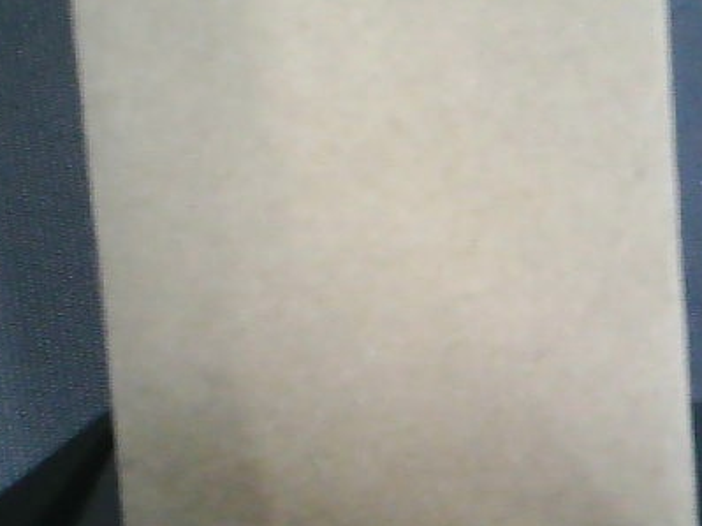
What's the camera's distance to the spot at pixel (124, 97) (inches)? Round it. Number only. 3
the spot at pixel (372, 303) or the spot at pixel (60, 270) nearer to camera spot at pixel (372, 303)
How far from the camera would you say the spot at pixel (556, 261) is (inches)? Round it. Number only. 3
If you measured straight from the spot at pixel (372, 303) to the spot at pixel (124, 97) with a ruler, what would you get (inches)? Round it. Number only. 1
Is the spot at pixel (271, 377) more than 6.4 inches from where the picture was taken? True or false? False.
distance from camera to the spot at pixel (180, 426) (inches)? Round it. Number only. 3
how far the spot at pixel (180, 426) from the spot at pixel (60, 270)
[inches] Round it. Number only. 9
